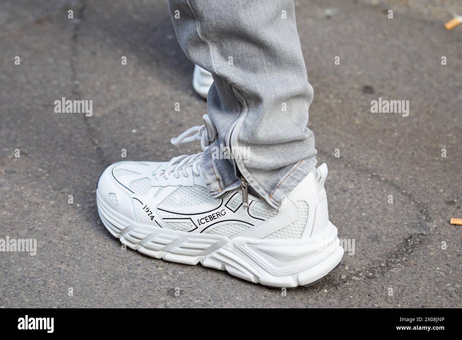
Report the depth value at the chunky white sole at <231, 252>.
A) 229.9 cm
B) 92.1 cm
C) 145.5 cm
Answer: B) 92.1 cm
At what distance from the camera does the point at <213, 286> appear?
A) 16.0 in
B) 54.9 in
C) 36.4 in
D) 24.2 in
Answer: C) 36.4 in
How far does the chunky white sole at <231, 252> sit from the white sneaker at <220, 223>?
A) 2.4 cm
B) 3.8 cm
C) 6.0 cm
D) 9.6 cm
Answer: B) 3.8 cm
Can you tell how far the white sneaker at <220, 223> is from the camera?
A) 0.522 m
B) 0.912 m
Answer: B) 0.912 m
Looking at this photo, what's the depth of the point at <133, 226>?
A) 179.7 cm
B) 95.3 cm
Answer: B) 95.3 cm
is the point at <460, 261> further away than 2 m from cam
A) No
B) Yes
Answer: A) No
